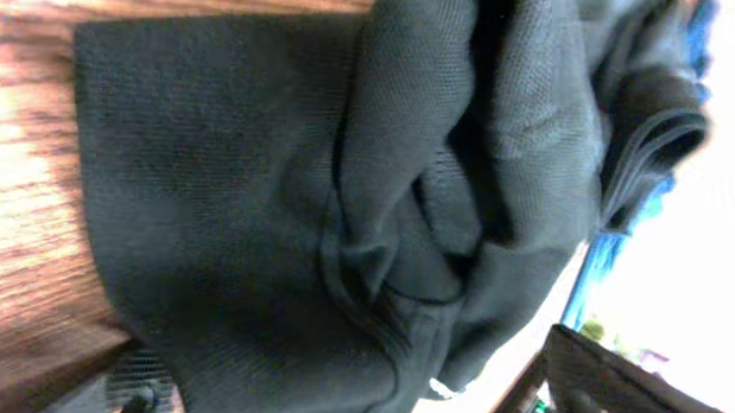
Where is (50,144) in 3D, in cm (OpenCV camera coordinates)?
(-5.6, -1.1, 6.7)

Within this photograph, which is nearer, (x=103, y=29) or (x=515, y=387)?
(x=103, y=29)

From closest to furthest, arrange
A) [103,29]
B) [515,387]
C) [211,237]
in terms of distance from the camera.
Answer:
[103,29]
[211,237]
[515,387]

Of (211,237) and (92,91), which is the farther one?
(211,237)

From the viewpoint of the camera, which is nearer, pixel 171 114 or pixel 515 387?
pixel 171 114

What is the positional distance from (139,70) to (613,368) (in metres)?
0.10

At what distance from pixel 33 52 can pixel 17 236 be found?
3.2 cm

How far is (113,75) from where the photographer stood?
0.209 ft

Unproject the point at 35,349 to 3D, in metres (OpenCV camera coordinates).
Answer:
(-0.066, 0.029, 0.075)

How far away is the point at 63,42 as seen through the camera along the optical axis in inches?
2.52

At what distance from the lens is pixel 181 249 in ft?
0.26

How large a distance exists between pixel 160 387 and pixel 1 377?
0.093 feet

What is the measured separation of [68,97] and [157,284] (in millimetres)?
39

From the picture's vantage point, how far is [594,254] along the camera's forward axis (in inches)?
22.19

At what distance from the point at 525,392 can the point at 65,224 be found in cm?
51.9

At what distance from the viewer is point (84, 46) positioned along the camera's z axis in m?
0.06

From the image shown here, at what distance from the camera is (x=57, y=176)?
0.226 ft

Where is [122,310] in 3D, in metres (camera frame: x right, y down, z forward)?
(-0.051, 0.021, 0.078)

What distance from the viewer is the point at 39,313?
0.243 ft

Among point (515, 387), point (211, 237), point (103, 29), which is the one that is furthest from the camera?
point (515, 387)

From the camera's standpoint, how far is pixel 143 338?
0.08m

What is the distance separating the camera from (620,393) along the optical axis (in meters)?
0.07
